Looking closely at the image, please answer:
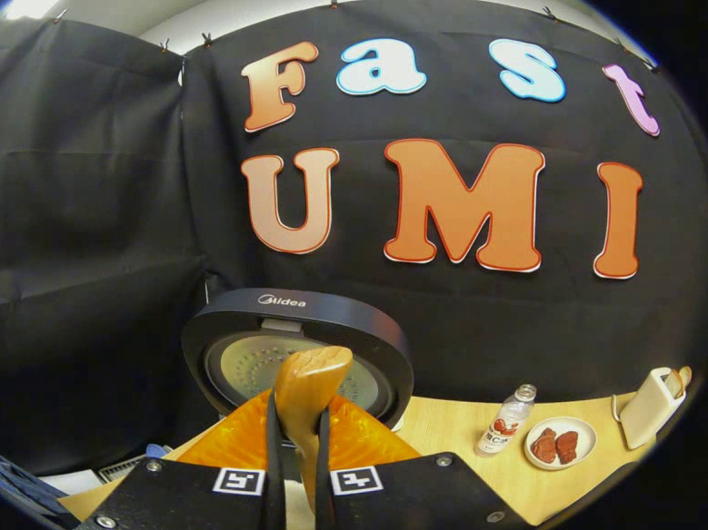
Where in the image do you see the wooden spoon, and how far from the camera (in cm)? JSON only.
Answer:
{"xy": [309, 386], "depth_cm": 9.4}

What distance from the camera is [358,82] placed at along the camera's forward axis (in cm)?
61.8

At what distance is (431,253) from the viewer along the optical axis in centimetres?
64.8

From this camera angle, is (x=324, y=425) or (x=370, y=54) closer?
(x=324, y=425)

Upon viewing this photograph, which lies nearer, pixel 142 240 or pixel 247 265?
pixel 142 240

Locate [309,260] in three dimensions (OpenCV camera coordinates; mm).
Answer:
(-117, -15, 758)

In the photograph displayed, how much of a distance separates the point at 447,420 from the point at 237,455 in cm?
65.3

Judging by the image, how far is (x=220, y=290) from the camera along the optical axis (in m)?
0.918

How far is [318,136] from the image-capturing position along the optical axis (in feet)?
2.223

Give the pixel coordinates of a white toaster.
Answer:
(646, 395)

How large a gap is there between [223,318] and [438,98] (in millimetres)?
700

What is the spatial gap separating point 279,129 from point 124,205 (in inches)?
20.22

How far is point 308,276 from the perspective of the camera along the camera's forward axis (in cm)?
76.8

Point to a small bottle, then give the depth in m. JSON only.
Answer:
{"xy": [504, 420], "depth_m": 0.393}

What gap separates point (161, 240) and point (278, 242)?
15.05 inches

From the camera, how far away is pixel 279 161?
725mm

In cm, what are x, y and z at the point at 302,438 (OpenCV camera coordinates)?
(-1.7, 8.4, 10.0)

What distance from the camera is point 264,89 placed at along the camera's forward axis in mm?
691

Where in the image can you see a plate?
[561,443]

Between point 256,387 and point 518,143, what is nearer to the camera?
point 256,387

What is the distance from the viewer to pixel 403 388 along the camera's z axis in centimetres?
21.3
